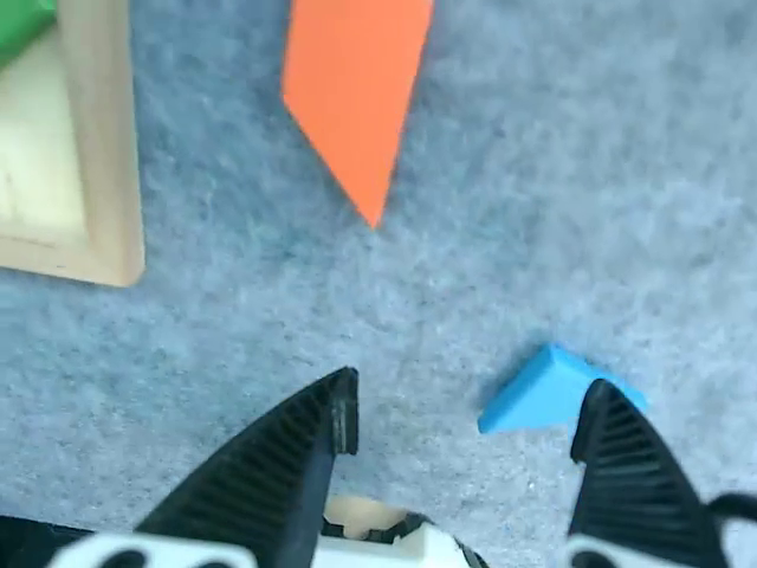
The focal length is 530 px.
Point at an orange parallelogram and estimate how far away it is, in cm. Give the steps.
Pixel: (353, 50)
Opposite edges: (283, 98), (405, 114)
Size in the image = √((405 - 283)² + (114 - 98)²) = 123 px
Real size ≈ 2.5 cm
Distance = focal length · real size / size in the image = 530 · 2.5 / 123 = 10.8 cm
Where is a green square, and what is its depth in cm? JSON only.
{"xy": [32, 20], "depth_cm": 10.2}
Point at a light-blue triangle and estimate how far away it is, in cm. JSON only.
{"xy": [545, 393], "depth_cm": 14.9}
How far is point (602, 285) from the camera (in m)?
0.136
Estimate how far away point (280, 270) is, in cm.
14.0
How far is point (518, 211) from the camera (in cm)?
12.7
